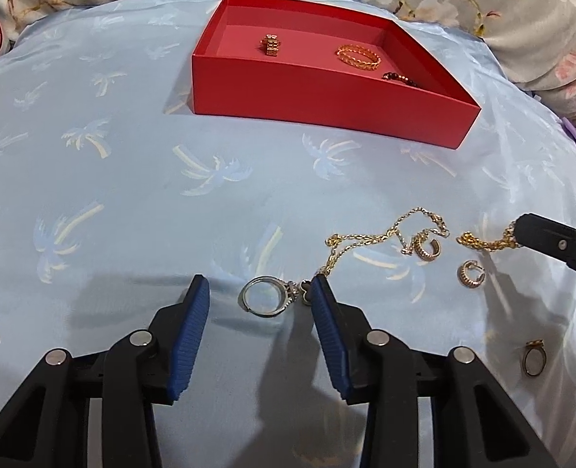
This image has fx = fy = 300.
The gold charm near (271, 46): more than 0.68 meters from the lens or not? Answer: No.
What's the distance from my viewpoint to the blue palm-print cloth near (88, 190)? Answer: About 0.146 meters.
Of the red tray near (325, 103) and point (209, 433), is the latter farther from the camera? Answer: No.
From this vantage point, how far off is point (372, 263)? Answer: About 0.155 meters.
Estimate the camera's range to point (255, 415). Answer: About 0.102 meters.
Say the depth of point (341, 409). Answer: About 0.109 meters.
